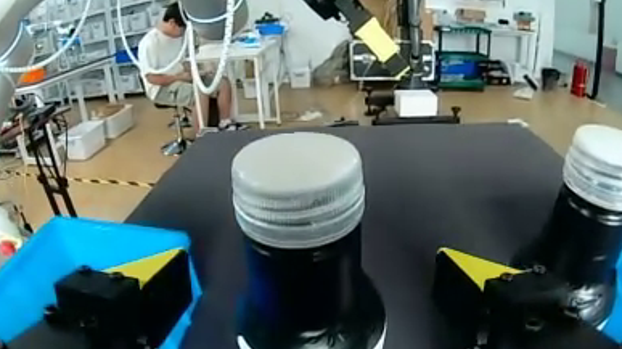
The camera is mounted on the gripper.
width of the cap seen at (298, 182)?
Looks like 37mm.
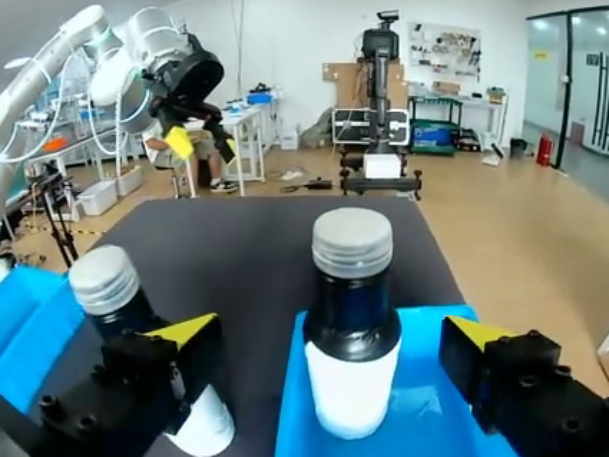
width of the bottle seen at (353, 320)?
Looks like 55mm.
